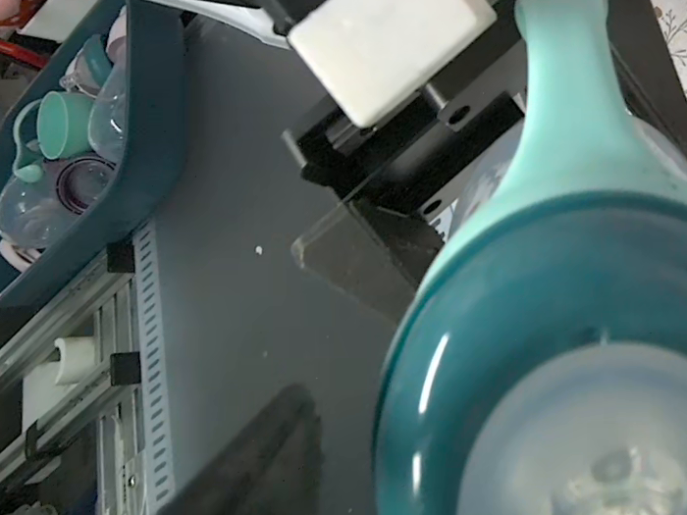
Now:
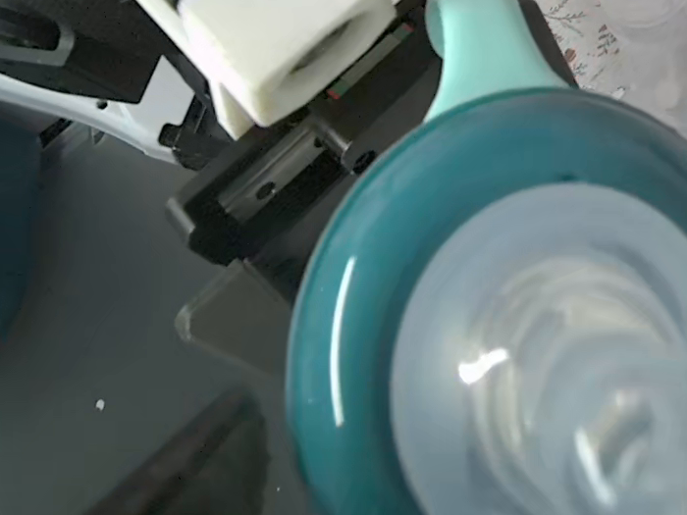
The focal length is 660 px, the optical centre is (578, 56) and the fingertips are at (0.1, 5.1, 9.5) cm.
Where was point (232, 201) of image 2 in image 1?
[339, 137]
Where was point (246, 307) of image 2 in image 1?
[349, 246]
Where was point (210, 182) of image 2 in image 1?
[319, 122]
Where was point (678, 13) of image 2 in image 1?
out of view
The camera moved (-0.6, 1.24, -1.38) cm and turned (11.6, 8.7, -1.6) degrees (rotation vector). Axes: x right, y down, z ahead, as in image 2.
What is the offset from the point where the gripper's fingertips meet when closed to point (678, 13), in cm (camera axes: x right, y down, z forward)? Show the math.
In image 1: out of view, so can't triangulate
Estimated depth ≈ 33.6 cm
Right of the camera ≈ 5.1 cm
Down from the camera ≈ -2.0 cm
Offset = (right, down, depth) - fingertips = (5.1, -2.0, 33.6) - (0.1, 5.1, 9.5) = (5.0, -7.1, 24.1) cm
Would closing now pinch that exact spot? no
